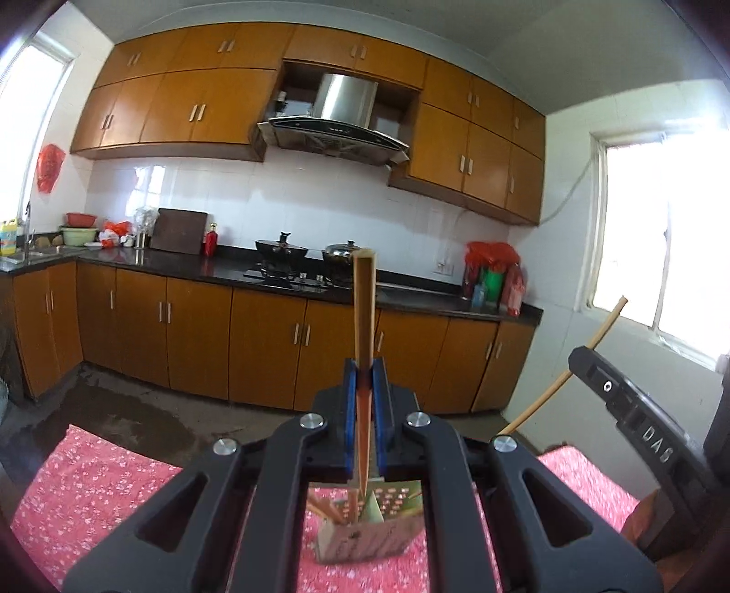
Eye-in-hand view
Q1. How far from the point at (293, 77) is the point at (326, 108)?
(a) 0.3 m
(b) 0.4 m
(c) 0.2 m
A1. b

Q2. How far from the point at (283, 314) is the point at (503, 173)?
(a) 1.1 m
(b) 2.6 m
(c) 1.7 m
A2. c

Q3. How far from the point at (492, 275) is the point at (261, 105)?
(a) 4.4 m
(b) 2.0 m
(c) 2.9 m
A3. b

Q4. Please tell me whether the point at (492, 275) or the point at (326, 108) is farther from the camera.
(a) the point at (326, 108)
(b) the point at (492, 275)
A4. b

